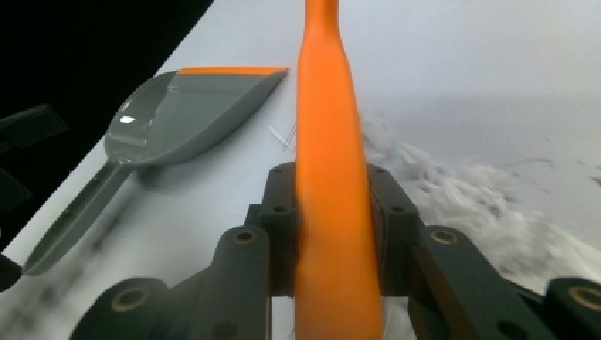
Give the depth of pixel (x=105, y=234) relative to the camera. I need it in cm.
About 27.8 cm
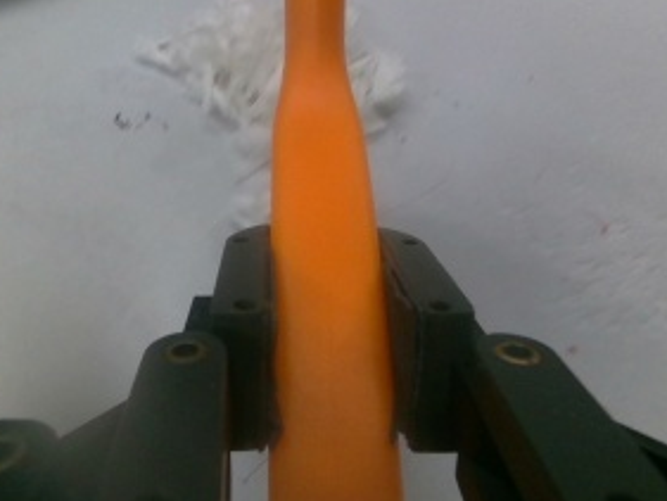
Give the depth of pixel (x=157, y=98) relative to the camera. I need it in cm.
About 24.9 cm
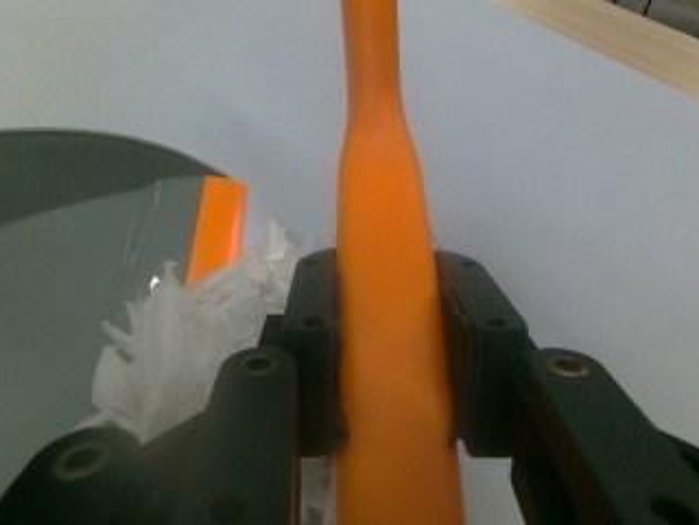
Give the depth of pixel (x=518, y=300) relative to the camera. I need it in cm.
About 17.8 cm
